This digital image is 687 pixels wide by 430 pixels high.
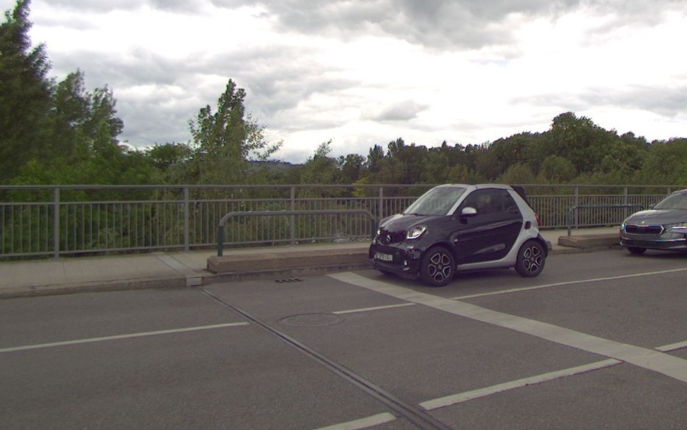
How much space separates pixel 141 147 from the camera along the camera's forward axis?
2073cm

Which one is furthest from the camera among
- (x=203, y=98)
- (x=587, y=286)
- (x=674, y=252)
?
(x=203, y=98)

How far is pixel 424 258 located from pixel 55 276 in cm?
543

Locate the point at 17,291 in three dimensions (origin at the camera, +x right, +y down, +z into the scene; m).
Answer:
(-4.38, 0.97, 8.55)

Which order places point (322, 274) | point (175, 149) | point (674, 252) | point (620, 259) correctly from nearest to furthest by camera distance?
point (322, 274) < point (620, 259) < point (674, 252) < point (175, 149)

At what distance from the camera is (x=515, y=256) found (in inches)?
376

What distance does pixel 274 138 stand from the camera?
17.3 meters

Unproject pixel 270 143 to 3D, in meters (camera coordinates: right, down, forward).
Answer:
(-2.08, -2.00, 17.36)

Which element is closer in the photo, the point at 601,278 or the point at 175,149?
the point at 601,278

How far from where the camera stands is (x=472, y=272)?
32.4 feet

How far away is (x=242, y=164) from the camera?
17847 millimetres

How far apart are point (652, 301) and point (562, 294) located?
4.03ft

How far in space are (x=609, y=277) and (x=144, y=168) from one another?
14.6m

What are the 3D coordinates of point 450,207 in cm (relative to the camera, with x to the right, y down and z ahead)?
(167, -11, 908)

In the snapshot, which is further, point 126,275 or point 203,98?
point 203,98

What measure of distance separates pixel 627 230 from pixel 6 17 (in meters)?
21.3

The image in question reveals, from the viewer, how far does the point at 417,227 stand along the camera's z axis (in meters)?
8.96

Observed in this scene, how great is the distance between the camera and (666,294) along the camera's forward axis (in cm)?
755

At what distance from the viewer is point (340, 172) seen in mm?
19805

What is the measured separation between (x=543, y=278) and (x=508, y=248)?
2.40ft

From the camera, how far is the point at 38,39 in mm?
21988

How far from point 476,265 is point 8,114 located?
17.9 m

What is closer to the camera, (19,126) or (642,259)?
(642,259)
